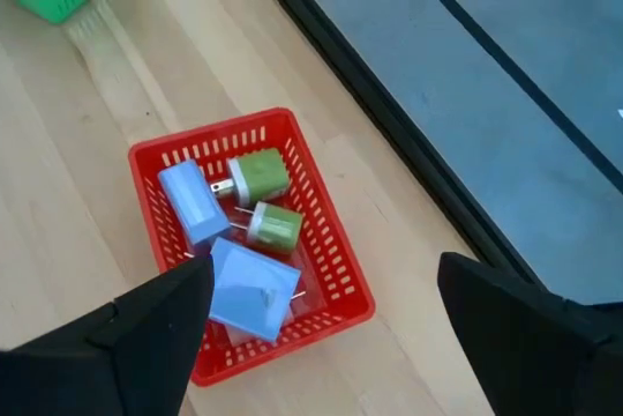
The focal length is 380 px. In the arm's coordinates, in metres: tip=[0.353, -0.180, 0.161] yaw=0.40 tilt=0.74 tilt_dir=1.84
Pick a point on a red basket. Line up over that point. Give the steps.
Red basket: pixel (335, 306)
Where the gripper would land: (290, 313)
Offset right in the picture: about 0.035 m
Offset up in the picture: about 0.009 m
Picture right, in the arm's axes = (cos(yaw), sin(yaw)) = (cos(0.40), sin(0.40)) = (0.921, 0.389)
Picture up, in the arm's axes = (-sin(yaw), cos(yaw)) = (-0.389, 0.921)
Move = offset right * picture right + offset up * picture up = 0.035 * (0.921, 0.389) + 0.009 * (-0.389, 0.921) = (0.029, 0.022) m
New position = tip + move = (0.353, -0.180) + (0.029, 0.022) = (0.382, -0.158) m
Distance to move = sqrt(0.029^2 + 0.022^2) = 0.036 m
Lined up to begin with (within 0.02 m)? 0.036 >= 0.02, so no
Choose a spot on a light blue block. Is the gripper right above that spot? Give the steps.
Light blue block: pixel (199, 212)
Where the gripper would land: (290, 313)
Offset right in the picture: about -0.060 m
Offset up in the picture: about 0.062 m
Picture right, in the arm's axes = (cos(yaw), sin(yaw)) = (cos(0.40), sin(0.40)) = (0.921, 0.389)
Picture up, in the arm's axes = (-sin(yaw), cos(yaw)) = (-0.389, 0.921)
Move = offset right * picture right + offset up * picture up = -0.060 * (0.921, 0.389) + 0.062 * (-0.389, 0.921) = (-0.079, 0.034) m
New position = tip + move = (0.353, -0.180) + (-0.079, 0.034) = (0.274, -0.146) m
Distance to move = sqrt((-0.079)^2 + 0.034^2) = 0.086 m
Lined up (within 0.02 m)? 0.086 >= 0.02, so no
